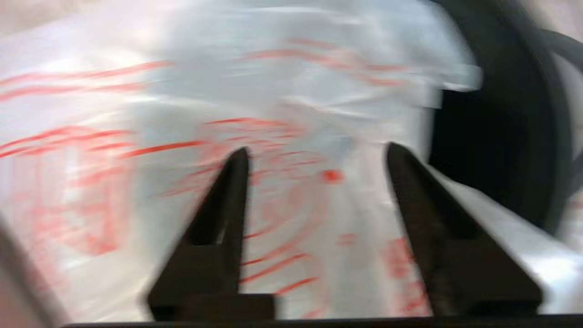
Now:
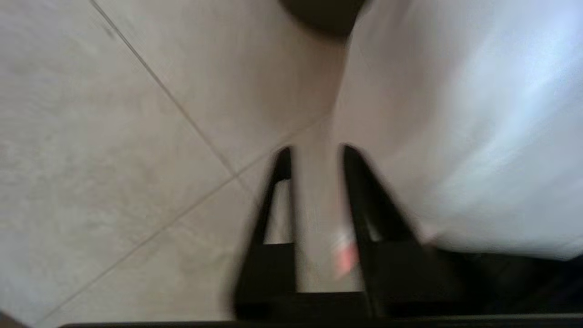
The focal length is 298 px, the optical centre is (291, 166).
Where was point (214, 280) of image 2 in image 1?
out of view
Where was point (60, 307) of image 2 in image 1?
out of view
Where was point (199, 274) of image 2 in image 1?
out of view
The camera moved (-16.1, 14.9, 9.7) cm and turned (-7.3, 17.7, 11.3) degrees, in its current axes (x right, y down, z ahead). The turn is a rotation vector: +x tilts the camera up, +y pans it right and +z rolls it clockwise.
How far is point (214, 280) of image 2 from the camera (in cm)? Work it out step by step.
Match in image 1: out of view, so can't triangulate
Depth ≈ 39.7 cm
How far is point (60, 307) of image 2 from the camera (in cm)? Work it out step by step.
Match in image 1: out of view, so can't triangulate
Depth ≈ 35.5 cm
